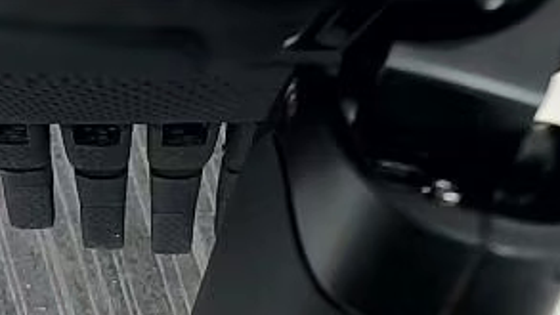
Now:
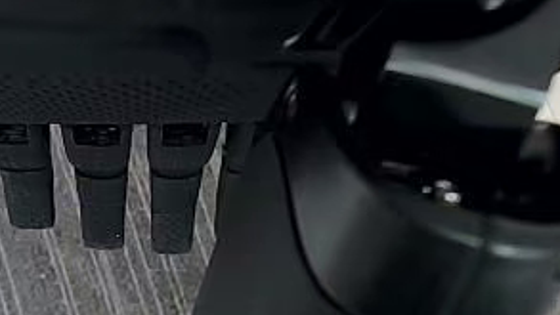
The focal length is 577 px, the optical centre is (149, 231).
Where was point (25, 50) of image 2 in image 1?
on the gripper
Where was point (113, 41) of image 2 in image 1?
on the gripper
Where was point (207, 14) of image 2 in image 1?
on the gripper
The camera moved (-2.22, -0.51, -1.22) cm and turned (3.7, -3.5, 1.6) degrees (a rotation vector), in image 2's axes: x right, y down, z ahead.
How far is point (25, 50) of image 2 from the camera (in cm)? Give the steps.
In image 1: it moves with the camera, so can't triangulate
Depth by eye ~ 6.1 cm
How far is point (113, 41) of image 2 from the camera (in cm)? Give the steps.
In image 1: it moves with the camera, so can't triangulate
Depth by eye ~ 5.8 cm
